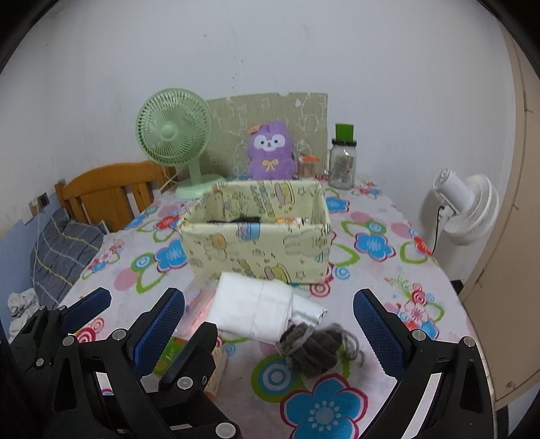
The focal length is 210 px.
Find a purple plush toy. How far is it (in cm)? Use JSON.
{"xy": [270, 145], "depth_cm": 55.9}
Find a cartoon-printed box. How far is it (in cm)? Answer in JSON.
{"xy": [291, 253], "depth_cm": 24.9}
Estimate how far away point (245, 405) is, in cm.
15.0
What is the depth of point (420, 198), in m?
0.678
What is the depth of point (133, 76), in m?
0.501
